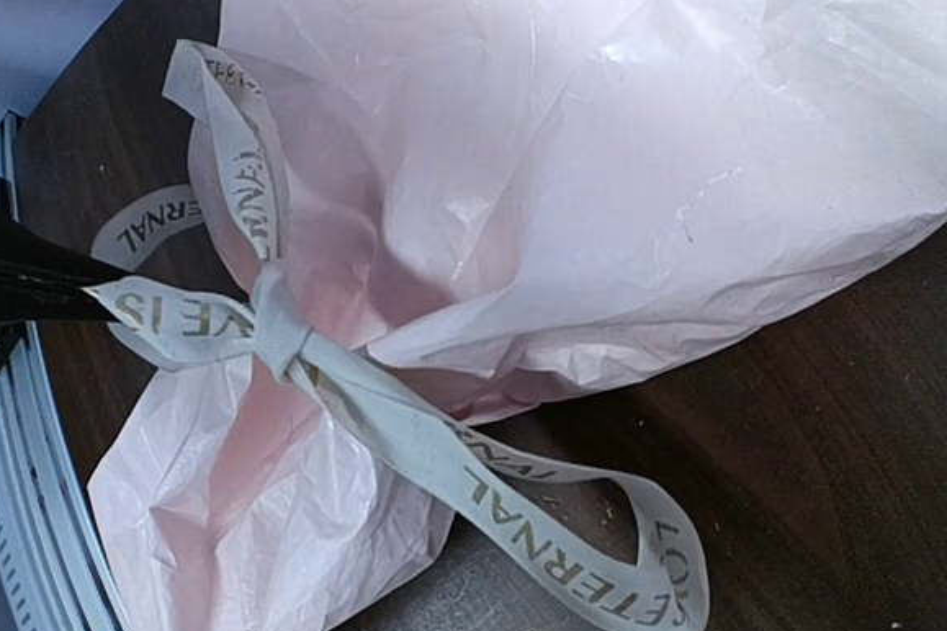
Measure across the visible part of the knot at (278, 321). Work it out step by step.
Real size ≈ 1.2 cm
Edges: (256, 322), (305, 321)
Size in pixels = √((305 − 256)² + (322 − 321)²) = 49 px
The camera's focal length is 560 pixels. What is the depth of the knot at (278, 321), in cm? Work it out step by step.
Depth = focal length × real size / size in pixels = 560 × 1.2 / 49 = 13.7 cm
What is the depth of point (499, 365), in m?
0.142
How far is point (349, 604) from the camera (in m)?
0.147
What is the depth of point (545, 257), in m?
0.107
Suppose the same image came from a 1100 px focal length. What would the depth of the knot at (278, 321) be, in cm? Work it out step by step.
Depth = focal length × real size / size in pixels = 1100 × 1.2 / 49 = 26.9 cm
